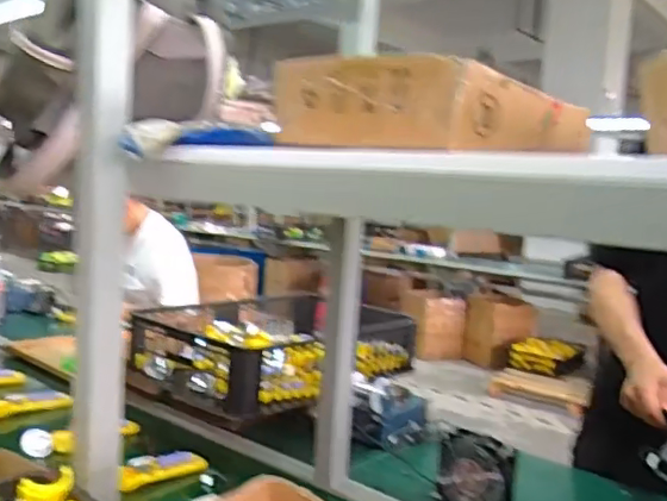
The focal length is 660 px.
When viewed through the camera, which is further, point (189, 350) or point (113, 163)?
point (189, 350)

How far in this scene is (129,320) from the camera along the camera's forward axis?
1.362 meters

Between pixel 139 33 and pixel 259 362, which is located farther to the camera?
pixel 259 362

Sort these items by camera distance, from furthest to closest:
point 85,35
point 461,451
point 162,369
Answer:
point 162,369 → point 461,451 → point 85,35

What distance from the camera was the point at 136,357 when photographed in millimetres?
1366

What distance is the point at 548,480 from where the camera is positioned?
134.1 centimetres

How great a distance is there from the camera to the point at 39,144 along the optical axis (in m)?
0.737

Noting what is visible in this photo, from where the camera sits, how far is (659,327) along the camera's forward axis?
1232 millimetres

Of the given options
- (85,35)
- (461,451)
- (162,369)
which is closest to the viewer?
(85,35)

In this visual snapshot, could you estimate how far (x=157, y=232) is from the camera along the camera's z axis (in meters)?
2.227

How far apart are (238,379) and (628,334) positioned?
66.9cm

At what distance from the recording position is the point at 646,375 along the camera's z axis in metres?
1.014

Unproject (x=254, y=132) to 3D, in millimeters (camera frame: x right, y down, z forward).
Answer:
(-80, -119, 672)

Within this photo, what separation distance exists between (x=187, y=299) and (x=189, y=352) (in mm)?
971

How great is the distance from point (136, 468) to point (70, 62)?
2.209 feet

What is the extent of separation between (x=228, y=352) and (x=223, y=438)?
20.3 cm

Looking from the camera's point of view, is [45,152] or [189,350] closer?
[45,152]

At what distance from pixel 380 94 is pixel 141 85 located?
340mm

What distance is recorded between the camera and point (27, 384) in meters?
1.653

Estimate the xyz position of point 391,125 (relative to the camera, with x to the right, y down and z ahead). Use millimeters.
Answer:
(52, -112, 593)

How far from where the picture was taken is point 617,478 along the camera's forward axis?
1219 mm

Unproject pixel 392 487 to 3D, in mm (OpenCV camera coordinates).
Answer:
(100, 403, 1123)

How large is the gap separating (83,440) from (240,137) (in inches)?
15.44
